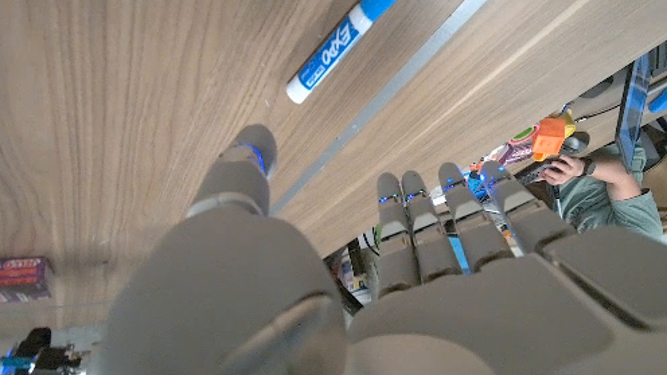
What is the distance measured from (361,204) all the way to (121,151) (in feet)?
0.948

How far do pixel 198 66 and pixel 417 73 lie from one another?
0.180 m

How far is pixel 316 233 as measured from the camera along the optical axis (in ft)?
1.620

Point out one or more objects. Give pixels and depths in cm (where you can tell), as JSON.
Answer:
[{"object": "marker", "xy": [343, 36], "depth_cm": 21.9}, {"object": "small red package", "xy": [3, 274]}]

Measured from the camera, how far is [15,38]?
192 mm

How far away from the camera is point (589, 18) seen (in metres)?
0.266

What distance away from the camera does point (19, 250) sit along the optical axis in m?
0.346

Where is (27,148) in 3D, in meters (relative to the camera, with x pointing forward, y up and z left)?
(0.250, 0.026, 0.224)

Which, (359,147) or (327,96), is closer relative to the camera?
(327,96)

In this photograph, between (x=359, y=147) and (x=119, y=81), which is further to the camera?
(x=359, y=147)

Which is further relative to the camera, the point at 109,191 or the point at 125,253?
the point at 125,253

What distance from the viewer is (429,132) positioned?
349 mm

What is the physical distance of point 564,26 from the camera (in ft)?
0.877

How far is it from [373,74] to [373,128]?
66mm

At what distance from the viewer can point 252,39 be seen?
21.9 centimetres

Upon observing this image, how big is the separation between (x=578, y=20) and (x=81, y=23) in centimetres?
38.9

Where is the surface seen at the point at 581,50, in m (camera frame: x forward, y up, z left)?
(0.299, 0.136, -0.268)

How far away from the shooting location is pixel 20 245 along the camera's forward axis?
1.115 ft
